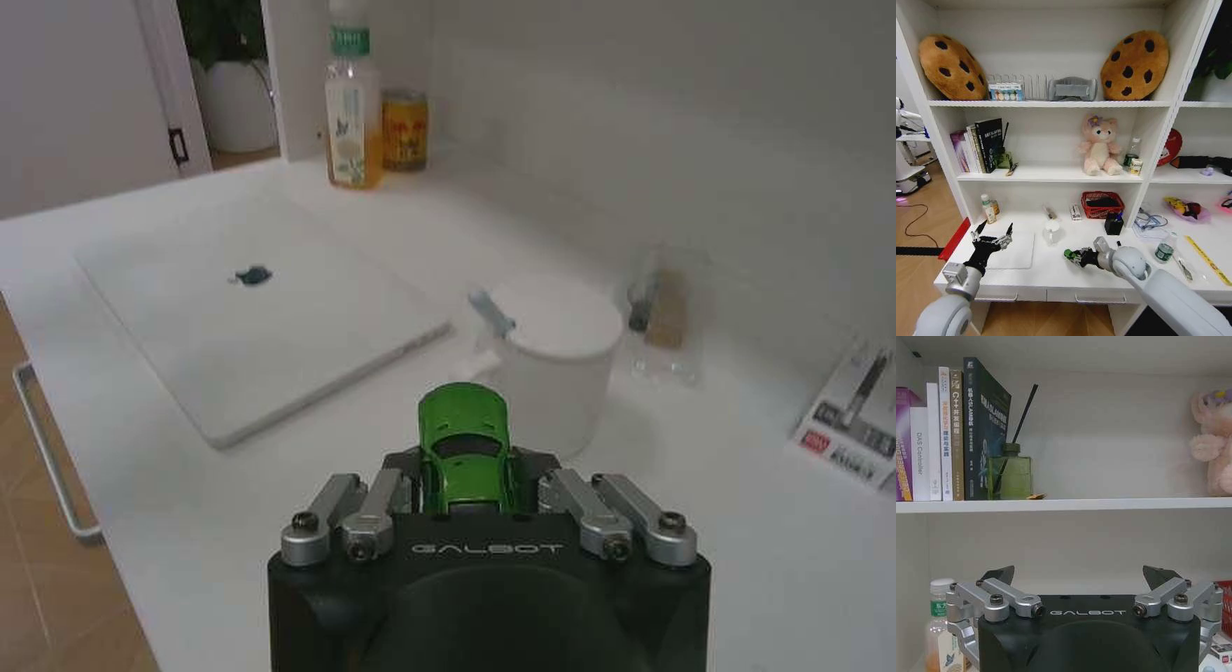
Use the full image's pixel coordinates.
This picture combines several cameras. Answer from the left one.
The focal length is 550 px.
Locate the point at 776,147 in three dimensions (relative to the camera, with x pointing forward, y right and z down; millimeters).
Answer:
(489, 303, -174)

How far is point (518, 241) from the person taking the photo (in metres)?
0.591

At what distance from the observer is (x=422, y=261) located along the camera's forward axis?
549mm

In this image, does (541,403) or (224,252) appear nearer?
(541,403)

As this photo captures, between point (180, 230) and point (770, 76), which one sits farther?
point (180, 230)

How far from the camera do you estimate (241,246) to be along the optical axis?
20.73 inches

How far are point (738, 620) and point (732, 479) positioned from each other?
3.84 inches

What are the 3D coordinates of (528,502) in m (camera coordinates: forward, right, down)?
(0.176, 0.028, 0.052)

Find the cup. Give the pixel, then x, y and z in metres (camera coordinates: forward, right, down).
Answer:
[560,366], at (0.311, 0.067, 0.015)

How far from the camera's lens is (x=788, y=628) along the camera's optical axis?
0.947 feet

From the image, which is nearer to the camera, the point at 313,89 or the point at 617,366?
the point at 617,366

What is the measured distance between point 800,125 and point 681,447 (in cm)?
31.0

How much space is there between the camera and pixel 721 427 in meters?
0.397

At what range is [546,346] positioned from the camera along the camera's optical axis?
1.019 ft

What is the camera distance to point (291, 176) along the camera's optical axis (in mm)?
683

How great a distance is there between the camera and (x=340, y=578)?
0.375 ft

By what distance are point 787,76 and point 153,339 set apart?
56.6 centimetres

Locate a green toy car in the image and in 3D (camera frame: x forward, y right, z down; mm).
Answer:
(467, 445), at (200, 10, 39)

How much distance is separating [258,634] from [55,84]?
80.11 inches
